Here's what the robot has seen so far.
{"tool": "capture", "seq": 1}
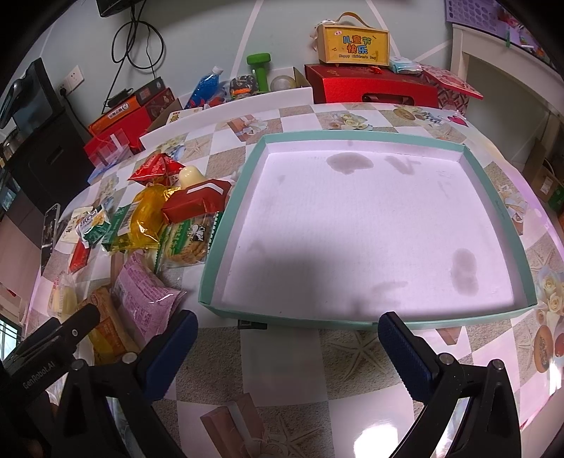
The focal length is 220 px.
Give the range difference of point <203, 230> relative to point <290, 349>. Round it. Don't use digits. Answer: Five centimetres
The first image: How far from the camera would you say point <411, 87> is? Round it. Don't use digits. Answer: Thirty-seven centimetres
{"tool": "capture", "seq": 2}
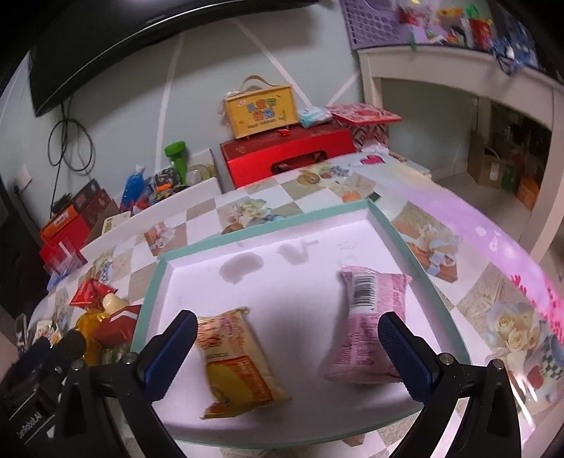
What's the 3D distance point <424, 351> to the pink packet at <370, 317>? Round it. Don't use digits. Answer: Eight centimetres
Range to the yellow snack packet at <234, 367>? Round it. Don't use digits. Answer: Fourteen centimetres
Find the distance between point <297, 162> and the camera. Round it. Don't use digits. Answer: Fifty-one centimetres
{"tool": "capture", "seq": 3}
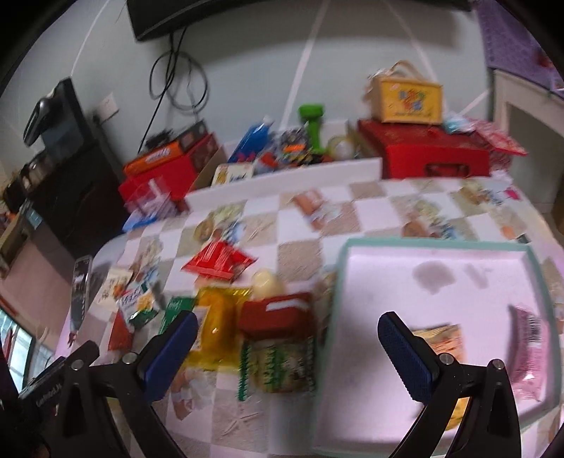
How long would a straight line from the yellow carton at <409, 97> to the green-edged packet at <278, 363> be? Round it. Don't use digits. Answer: Sixty-six centimetres
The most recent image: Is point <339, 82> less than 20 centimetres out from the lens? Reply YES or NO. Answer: NO
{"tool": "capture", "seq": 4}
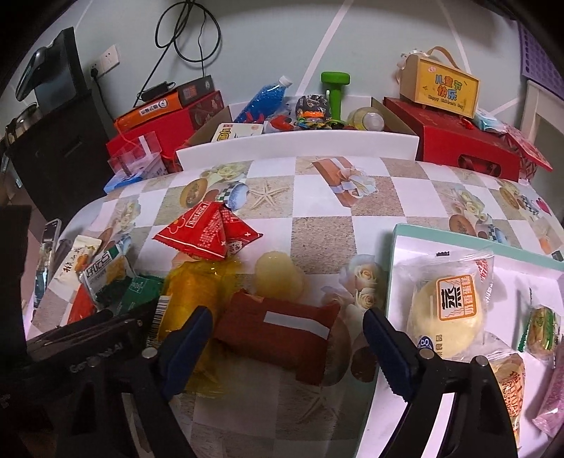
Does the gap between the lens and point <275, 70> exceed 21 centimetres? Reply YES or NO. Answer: YES
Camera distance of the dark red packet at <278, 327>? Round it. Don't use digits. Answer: Thirteen centimetres
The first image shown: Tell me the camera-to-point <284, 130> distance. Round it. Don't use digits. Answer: Thirty-two centimetres
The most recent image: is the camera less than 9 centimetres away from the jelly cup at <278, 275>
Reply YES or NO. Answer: NO
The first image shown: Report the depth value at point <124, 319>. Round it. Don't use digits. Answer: Eighteen centimetres
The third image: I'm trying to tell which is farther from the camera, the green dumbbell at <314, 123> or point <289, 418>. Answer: The green dumbbell at <314, 123>
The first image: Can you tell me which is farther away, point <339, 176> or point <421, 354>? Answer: Point <339, 176>
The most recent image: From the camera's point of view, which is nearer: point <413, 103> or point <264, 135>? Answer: Point <264, 135>
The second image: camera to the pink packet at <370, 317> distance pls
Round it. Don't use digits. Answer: Fourteen centimetres
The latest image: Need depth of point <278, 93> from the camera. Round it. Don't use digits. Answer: Forty-three centimetres
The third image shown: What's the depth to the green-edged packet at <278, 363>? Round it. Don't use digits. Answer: Eighteen centimetres
